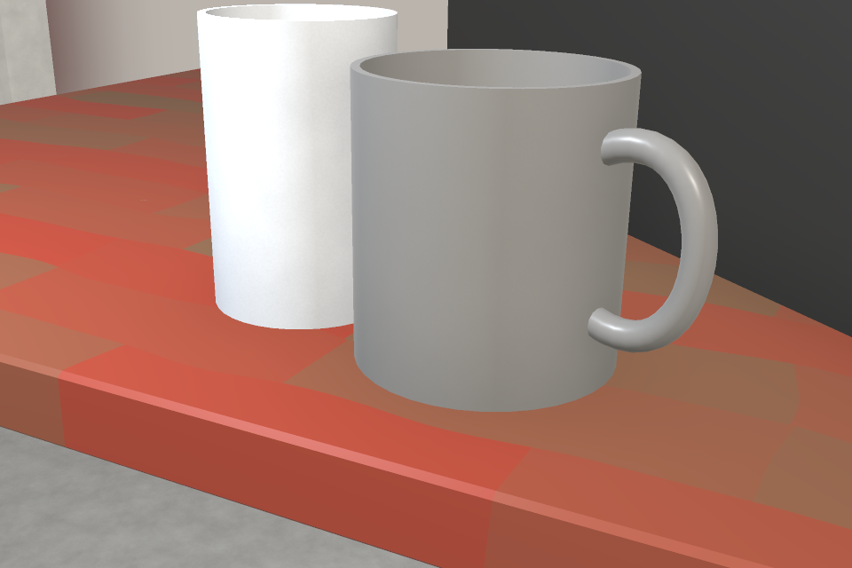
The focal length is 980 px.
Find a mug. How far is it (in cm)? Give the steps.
Location: (507, 224)
Endpoints: (352, 232), (717, 226)
Apparent size = sqrt((717 - 352)^2 + (232 - 226)^2) = 365 px
True size ≈ 11.3 cm
Distance from the camera = focal length * true size / apparent size = 980 * 11.3 / 365 = 30.3 cm
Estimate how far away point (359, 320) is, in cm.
32.6
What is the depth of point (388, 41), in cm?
35.0
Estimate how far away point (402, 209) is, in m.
0.292
